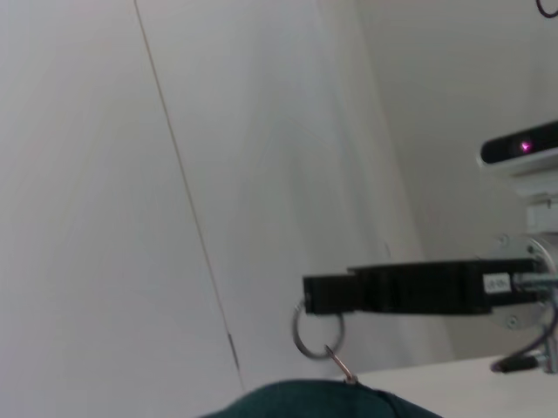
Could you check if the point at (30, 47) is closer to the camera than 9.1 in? No.
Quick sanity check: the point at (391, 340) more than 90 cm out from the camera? Yes.
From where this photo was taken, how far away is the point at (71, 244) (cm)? 48.2 cm.
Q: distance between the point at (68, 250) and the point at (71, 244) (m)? 0.008 m.
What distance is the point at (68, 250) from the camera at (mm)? 477 mm.
